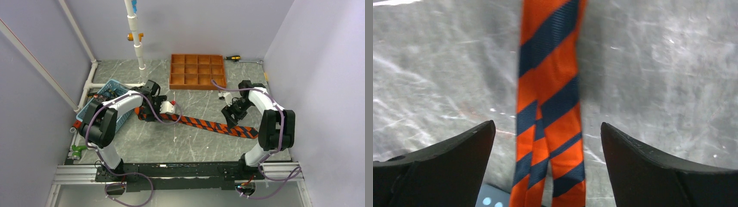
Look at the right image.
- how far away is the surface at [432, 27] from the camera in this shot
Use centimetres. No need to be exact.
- 15 centimetres or so.
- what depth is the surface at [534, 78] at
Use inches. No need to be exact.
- Somewhere near 6 inches.
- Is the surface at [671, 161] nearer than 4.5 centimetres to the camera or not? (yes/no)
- No
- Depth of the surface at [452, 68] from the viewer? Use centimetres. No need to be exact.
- The depth is 17 centimetres.
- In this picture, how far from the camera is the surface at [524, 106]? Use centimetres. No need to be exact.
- Around 17 centimetres.
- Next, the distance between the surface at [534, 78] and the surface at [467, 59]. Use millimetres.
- About 65 millimetres, straight-line.
